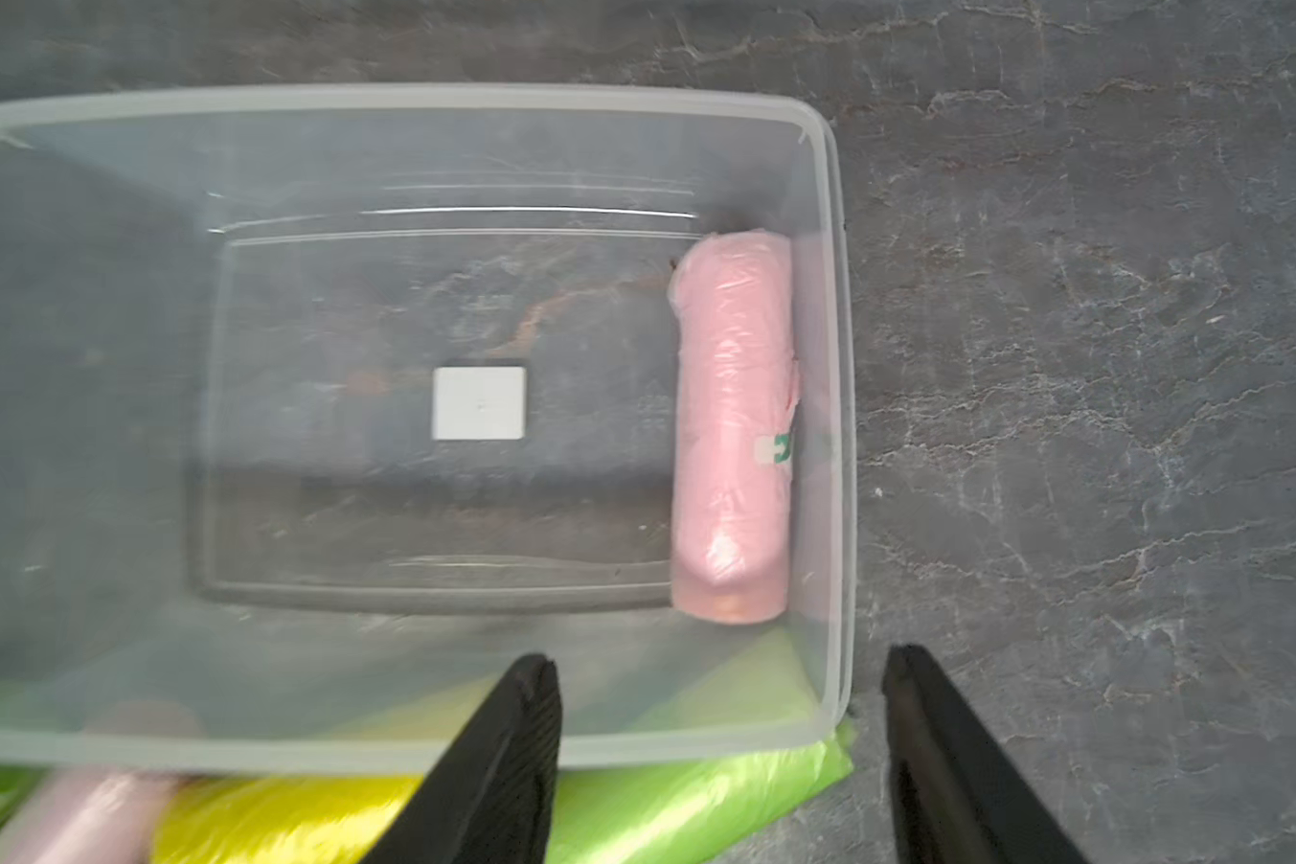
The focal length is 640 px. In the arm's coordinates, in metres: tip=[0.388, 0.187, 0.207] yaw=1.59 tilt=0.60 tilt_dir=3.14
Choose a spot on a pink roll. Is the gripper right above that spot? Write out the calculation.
Pink roll: pixel (733, 283)
Where the gripper would land: (715, 542)
Error right in the picture ≈ 0.007 m
Error up in the picture ≈ 0.093 m
Picture right, in the arm's axes = (cos(yaw), sin(yaw)) = (cos(1.59), sin(1.59)) = (-0.019, 1.000)
Picture up, in the arm's axes = (-sin(yaw), cos(yaw)) = (-1.000, -0.019)
Move = error right × picture right + error up × picture up = 0.007 × (-0.019, 1.000) + 0.093 × (-1.000, -0.019) = (-0.093, 0.005) m
Target = tip + move = (0.388, 0.187) + (-0.093, 0.005) = (0.295, 0.192) m
Length of the move = √((-0.093)² + 0.005²) = 0.093 m
Lined up (within 0.02 m)? 0.093 ≥ 0.02, so no
